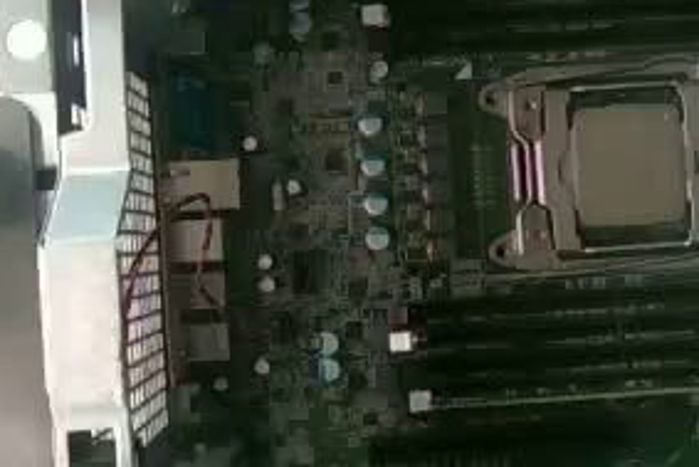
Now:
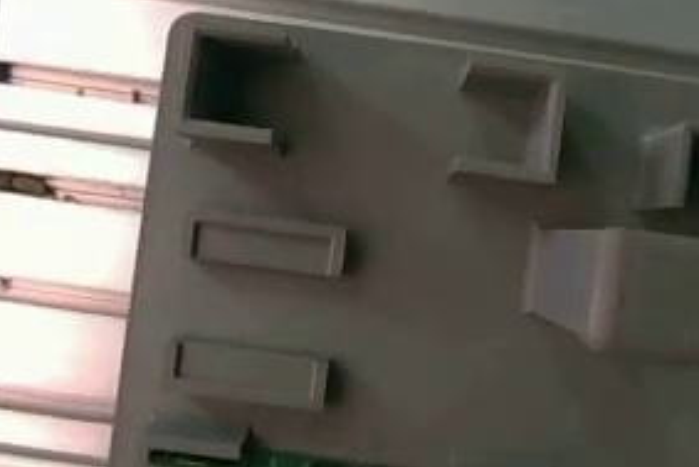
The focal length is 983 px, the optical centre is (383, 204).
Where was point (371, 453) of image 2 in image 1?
out of view
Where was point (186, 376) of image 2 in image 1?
out of view
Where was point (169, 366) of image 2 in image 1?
out of view
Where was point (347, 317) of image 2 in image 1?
out of view
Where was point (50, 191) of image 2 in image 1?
out of view
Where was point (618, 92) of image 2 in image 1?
out of view
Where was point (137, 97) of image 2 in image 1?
out of view
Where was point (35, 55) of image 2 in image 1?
out of view
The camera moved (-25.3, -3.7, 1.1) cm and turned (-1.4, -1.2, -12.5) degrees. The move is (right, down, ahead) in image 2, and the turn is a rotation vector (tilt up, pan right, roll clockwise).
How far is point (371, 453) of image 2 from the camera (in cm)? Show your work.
Same point in image 1: out of view, so can't triangulate
Depth ≈ 35.3 cm
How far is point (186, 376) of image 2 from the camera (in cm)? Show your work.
Same point in image 1: out of view, so can't triangulate
Depth ≈ 34.4 cm
